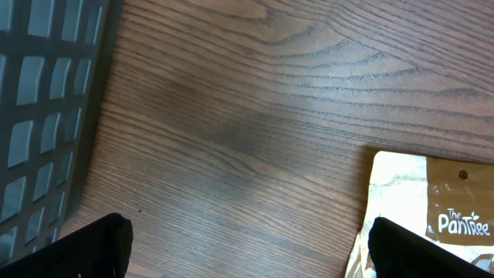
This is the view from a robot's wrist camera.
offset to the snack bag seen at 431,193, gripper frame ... Right 0.162 m, down 0.067 m and forward 0.105 m.
